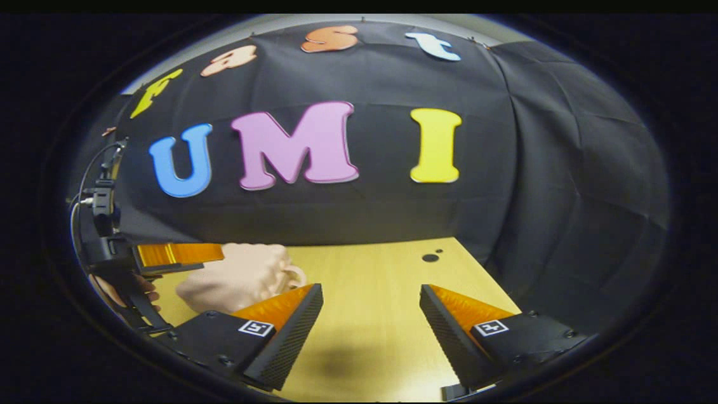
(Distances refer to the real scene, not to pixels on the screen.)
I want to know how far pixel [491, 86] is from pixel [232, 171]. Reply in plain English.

~1.030 metres

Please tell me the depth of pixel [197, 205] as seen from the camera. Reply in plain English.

0.561 metres from the camera.

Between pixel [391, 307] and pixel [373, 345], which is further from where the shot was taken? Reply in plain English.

The more distant is pixel [391, 307].

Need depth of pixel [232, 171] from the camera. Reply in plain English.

0.567 metres from the camera.

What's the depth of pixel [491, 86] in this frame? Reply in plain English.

Estimated at 0.558 metres.

